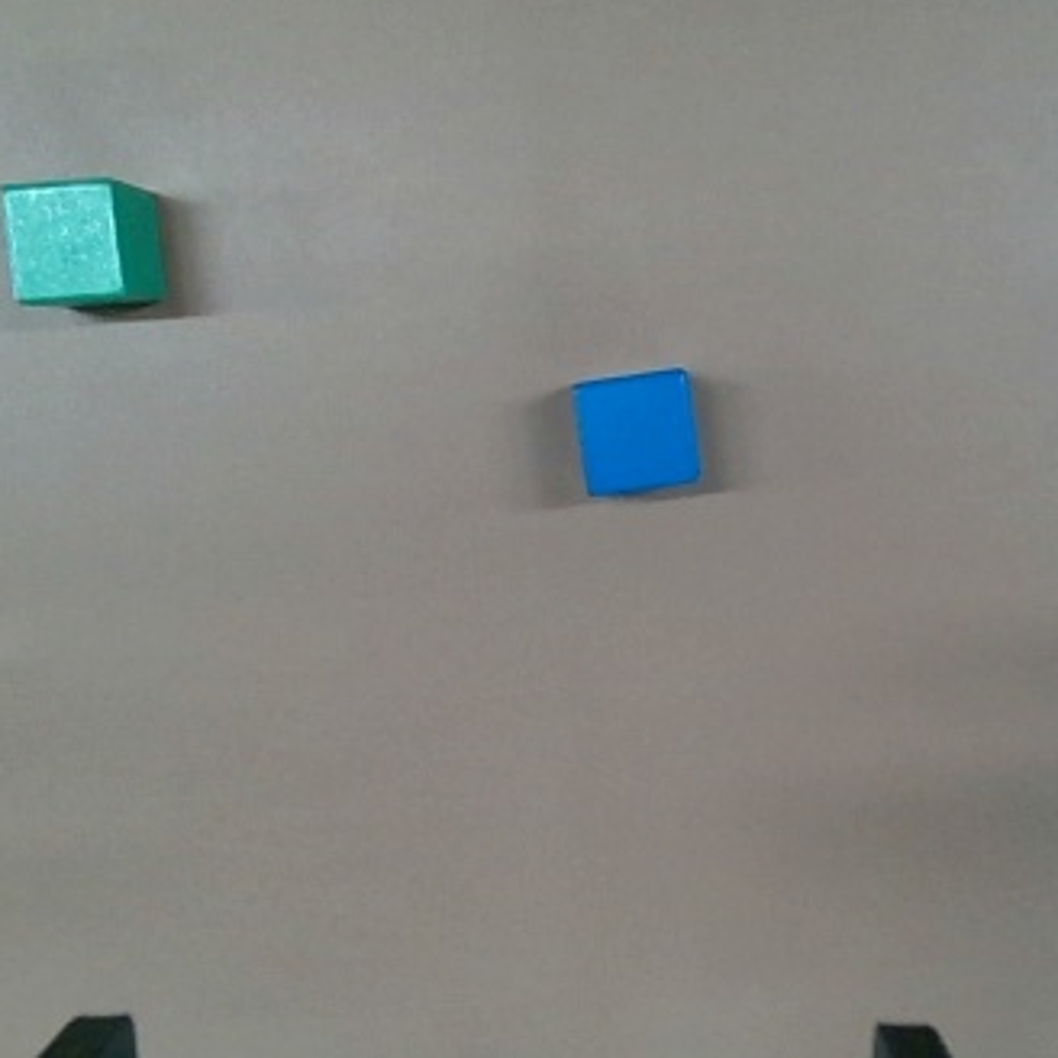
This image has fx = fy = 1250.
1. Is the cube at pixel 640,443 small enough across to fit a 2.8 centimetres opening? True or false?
false
